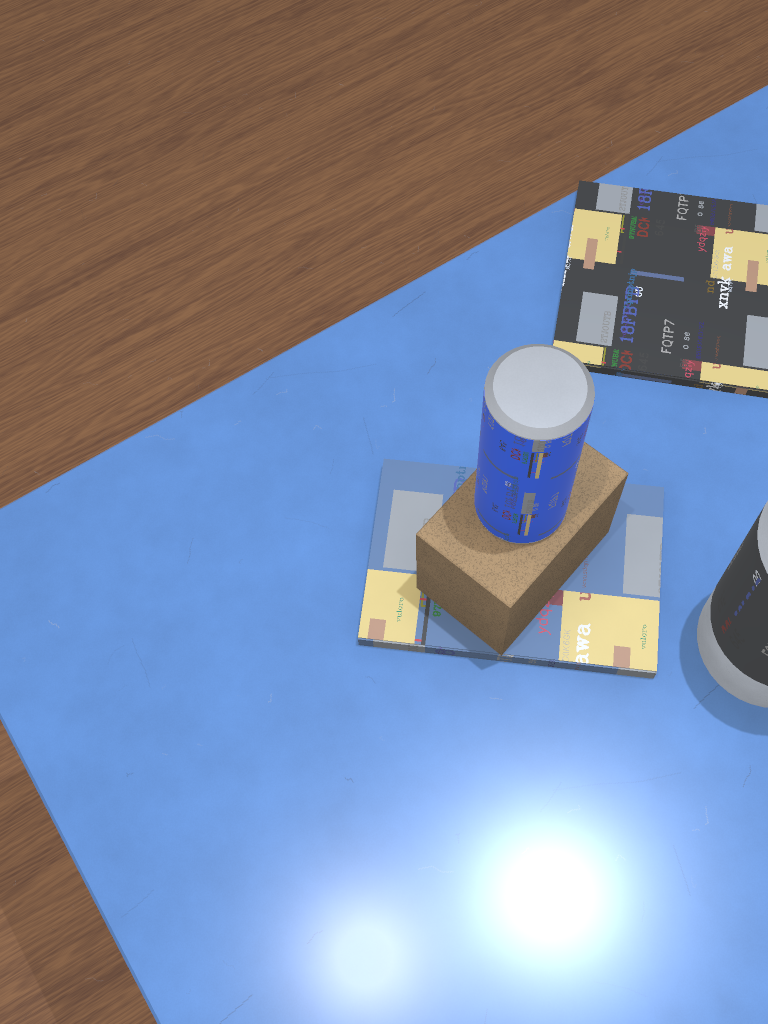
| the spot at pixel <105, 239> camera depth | 196.9 centimetres |
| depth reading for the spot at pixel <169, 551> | 81.2 centimetres |
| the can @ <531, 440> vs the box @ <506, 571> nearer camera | The can |
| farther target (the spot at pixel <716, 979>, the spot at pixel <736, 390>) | The spot at pixel <736, 390> |
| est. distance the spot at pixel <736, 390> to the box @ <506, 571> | 25.9 centimetres |
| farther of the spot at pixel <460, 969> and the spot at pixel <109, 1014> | The spot at pixel <109, 1014> |
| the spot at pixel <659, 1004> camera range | 68.9 centimetres |
